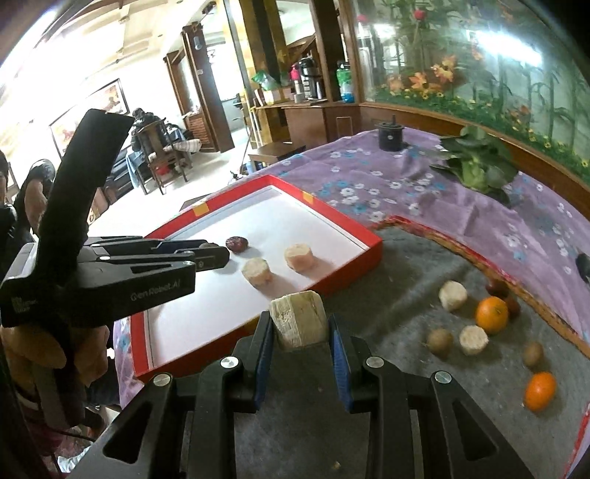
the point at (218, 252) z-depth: 0.18 m.
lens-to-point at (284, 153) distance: 1.37 m.
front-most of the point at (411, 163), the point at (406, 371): The point at (406, 371).
